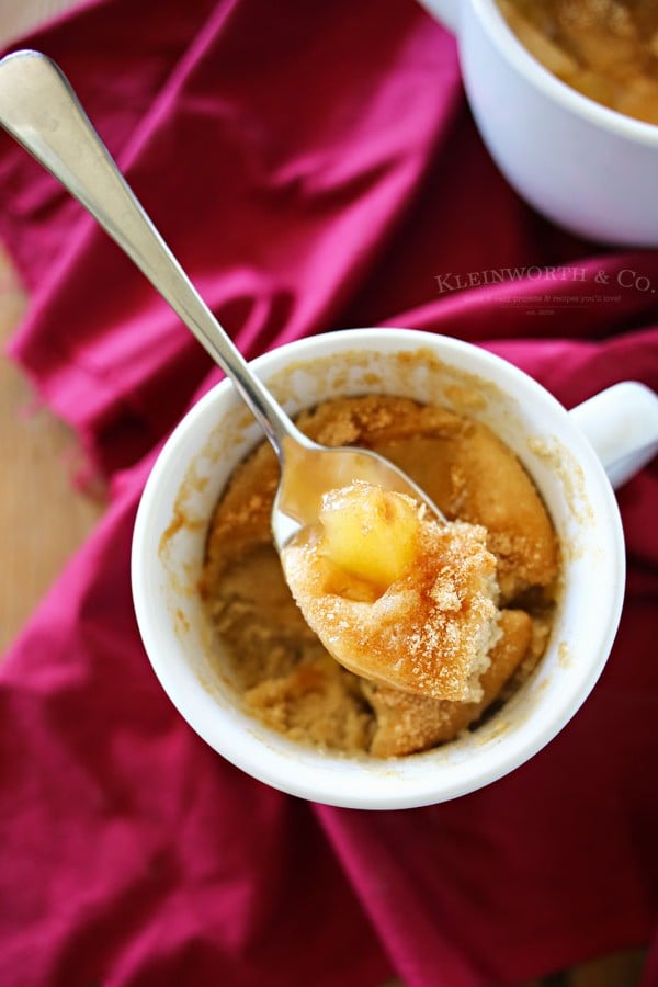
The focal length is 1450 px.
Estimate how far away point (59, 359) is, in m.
0.355
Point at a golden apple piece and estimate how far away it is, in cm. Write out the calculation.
Pixel: (370, 532)
Edge pixels: (326, 494), (409, 568)
Span in pixels = sqrt((409 - 326)^2 + (568 - 494)^2) = 111 px
True span: about 2.1 cm
Depth = focal length * true span / span in pixels = 1450 * 2.1 / 111 = 27.4 cm
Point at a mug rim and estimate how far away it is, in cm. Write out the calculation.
Pixel: (247, 736)
Edge pixels: (257, 361), (398, 805)
Span in pixels = sqrt((398 - 257)^2 + (805 - 361)^2) = 466 px
True span: about 9.0 cm
Depth = focal length * true span / span in pixels = 1450 * 9.0 / 466 = 28.0 cm
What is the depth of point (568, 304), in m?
0.335
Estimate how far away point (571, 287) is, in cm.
33.3
